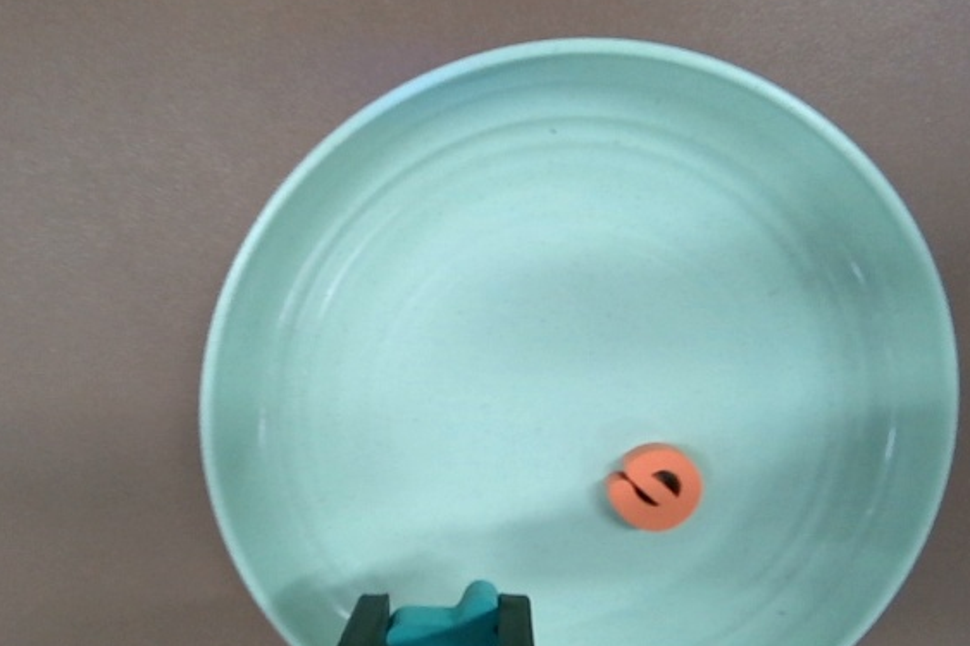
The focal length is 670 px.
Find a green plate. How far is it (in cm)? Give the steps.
Location: (452, 235)
Opposite edges: (215, 308), (955, 427)
Size in pixels = √((955 - 215)² + (427 - 308)²) = 750 px
Real size ≈ 19.3 cm
Distance = focal length × real size / size in pixels = 670 × 19.3 / 750 = 17.2 cm
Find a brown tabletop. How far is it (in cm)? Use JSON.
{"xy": [71, 185], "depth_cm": 18.5}
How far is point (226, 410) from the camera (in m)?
0.177
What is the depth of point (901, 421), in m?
0.181
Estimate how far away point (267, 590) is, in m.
0.186
